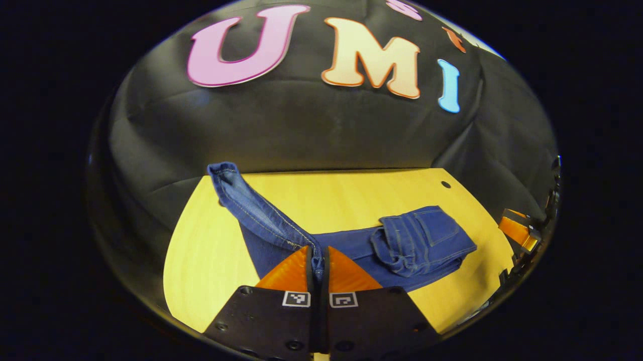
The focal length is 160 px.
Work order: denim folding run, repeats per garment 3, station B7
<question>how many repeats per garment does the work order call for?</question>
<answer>The work order calls for 3 repeats per garment.</answer>
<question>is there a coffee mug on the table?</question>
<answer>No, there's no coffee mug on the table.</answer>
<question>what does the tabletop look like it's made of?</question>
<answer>Light wood or wood laminate</answer>
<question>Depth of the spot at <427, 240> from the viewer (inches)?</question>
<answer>11.3in</answer>
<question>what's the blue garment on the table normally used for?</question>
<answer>It's normally worn on the legs as trousers.</answer>
